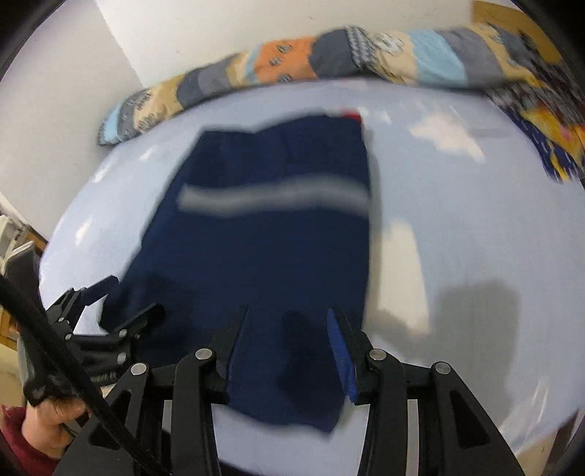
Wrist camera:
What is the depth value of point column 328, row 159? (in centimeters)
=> That's 22.9 centimeters.
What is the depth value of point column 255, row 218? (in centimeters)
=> That's 21.3 centimeters.
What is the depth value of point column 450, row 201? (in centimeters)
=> That's 21.5 centimeters.
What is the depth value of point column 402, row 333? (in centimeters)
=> That's 16.9 centimeters.
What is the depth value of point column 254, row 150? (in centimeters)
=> That's 26.5 centimeters.
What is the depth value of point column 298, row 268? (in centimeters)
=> That's 18.1 centimeters.
